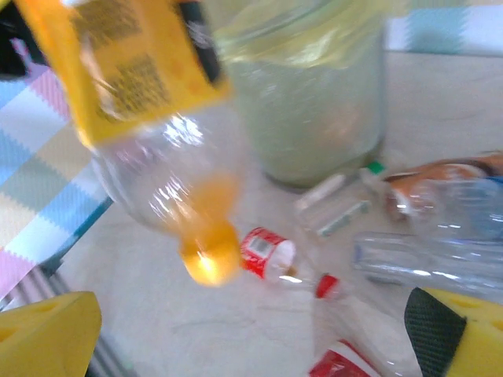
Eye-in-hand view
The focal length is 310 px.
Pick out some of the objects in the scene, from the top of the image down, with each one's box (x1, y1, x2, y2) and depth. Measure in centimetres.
- large glass jar: [205, 0, 386, 188], 29.9 cm
- checkered cloth: [387, 0, 503, 56], 50.9 cm
- checkered cloth: [0, 64, 111, 299], 61.7 cm
- clear plastic bottle: [294, 151, 405, 239], 43.0 cm
- clear plastic bottle: [409, 179, 503, 240], 31.4 cm
- clear plastic bottle: [241, 228, 421, 377], 35.6 cm
- clear plastic bottle: [353, 232, 503, 303], 30.0 cm

